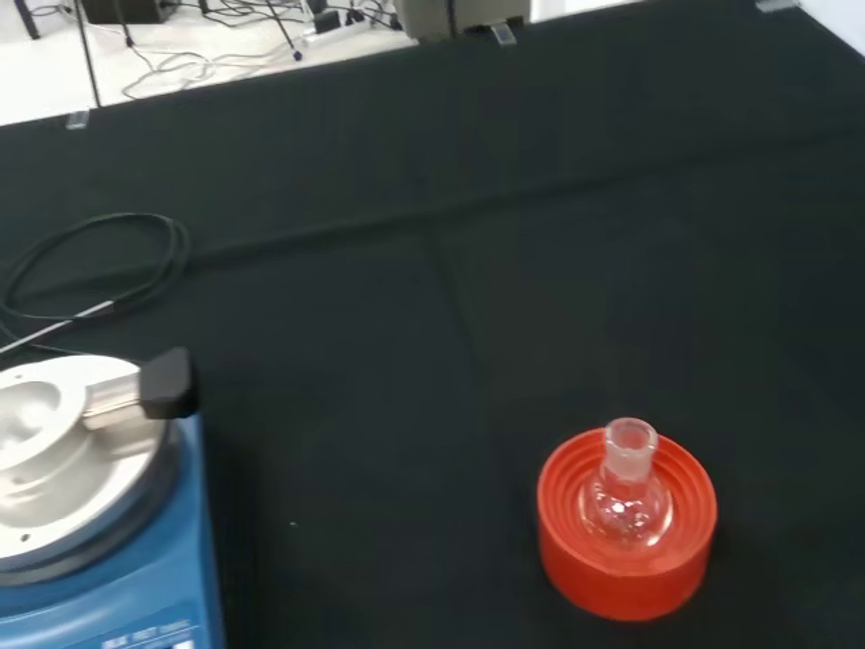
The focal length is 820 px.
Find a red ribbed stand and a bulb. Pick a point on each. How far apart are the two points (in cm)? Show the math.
Red ribbed stand: at (614, 582), depth ≈ 42.4 cm
Bulb: at (623, 500), depth ≈ 43.9 cm
Difference in the image plane ≈ 3.9 cm
Depth difference = 43.9 − 42.4 = 1.5 cm
Total distance = √(difference in the image plane² + depth difference²) = √(3.9² + 1.5²) = 4.2 cm
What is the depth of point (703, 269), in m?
0.65
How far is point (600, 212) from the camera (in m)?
0.72
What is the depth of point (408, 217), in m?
0.74
